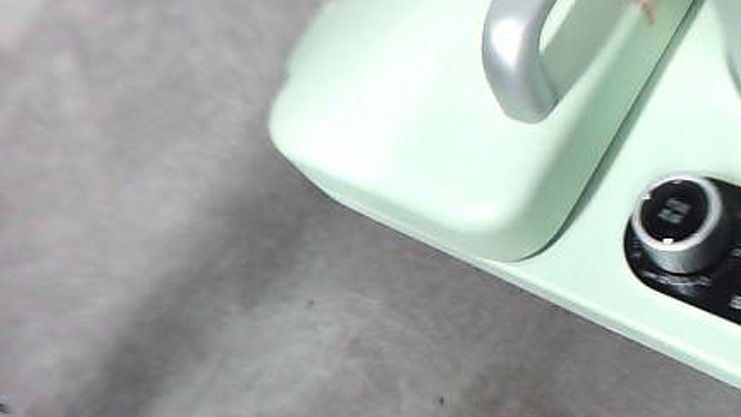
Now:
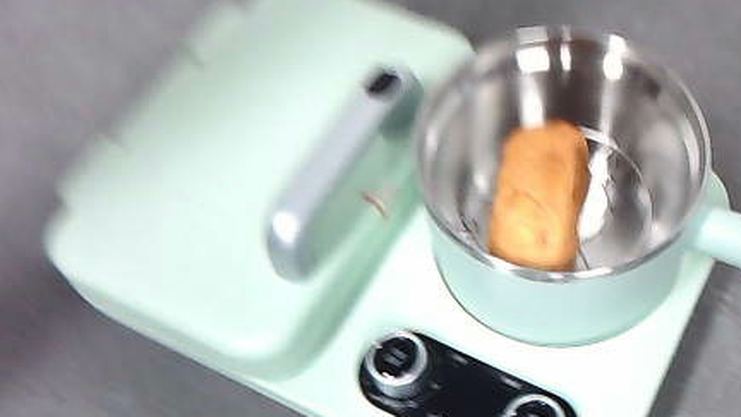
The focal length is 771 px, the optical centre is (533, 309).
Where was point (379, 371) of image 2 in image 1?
[654, 236]
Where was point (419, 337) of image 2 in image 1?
[710, 181]
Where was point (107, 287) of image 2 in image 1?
[321, 160]
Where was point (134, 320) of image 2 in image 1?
[360, 200]
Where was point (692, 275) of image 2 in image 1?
out of view
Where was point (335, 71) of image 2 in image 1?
out of view
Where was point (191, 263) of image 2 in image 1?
[407, 116]
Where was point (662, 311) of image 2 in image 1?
out of view
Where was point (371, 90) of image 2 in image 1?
out of view
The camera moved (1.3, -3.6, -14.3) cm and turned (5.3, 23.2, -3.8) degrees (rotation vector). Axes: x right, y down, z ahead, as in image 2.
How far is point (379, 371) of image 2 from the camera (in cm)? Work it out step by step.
Match in image 1: (654, 236)
Lens distortion: small
Corrected for the turn = (654, 236) rotated by (-5.3, -23.2, 3.8) degrees = (339, 305)
Parallax in y = 305 − 371 = -66 px
Pixels from centre = 305 − 309 = -4 px
Depth = (focal length × move down − pixels from centre × move ahead) / parallax = (771 × (-3.6) − (-4) × (-14.3)) / (-66) = (-2775.6 − 57.2) / (-66) = -2832.8 / (-66) = 42.9 cm
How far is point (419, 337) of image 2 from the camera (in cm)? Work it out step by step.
Match in image 1: (710, 181)
Lens distortion: small
Corrected for the turn = (710, 181) rotated by (-5.3, -23.2, 3.8) degrees = (399, 257)
Parallax in y = 257 − 337 = -80 px
Pixels from centre = 257 − 309 = -52 px
Depth = (focal length × move down − pixels from centre × move ahead) / parallax = (771 × (-3.6) − (-52) × (-14.3)) / (-80) = (-2775.6 − 743.6) / (-80) = -3519.2 / (-80) = 44.0 cm
